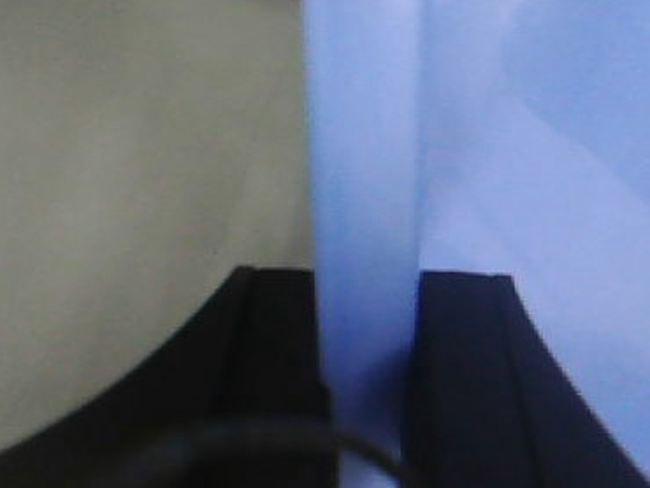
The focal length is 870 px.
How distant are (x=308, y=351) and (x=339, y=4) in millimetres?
37

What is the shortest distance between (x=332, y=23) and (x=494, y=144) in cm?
10.0

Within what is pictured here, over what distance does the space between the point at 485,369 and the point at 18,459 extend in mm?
45

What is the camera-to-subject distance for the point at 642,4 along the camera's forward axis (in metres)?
0.170

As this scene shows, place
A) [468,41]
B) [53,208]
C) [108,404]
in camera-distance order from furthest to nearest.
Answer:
1. [53,208]
2. [468,41]
3. [108,404]

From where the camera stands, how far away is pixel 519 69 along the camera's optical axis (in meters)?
0.171

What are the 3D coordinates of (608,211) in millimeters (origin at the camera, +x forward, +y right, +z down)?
(199, 65, -7)

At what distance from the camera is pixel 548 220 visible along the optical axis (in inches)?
7.74

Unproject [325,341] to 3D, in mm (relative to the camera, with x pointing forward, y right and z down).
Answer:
(98, 0, 11)

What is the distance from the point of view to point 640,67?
18.0 cm

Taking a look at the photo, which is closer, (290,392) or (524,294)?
(290,392)

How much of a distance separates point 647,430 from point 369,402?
0.165 metres

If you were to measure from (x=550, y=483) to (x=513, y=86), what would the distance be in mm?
114

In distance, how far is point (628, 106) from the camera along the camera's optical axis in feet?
0.604

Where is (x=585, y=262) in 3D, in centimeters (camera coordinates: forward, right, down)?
(20.7, 6.2, 0.4)

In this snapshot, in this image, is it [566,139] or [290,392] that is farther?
[566,139]

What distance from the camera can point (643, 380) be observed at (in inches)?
9.20

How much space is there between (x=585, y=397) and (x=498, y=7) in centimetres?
11.4

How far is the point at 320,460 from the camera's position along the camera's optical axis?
0.082 m

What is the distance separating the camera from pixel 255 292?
104 mm

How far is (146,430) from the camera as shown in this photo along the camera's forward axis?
0.253 ft

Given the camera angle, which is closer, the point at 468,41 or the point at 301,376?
the point at 301,376

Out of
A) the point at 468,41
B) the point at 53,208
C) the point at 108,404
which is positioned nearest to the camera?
the point at 108,404
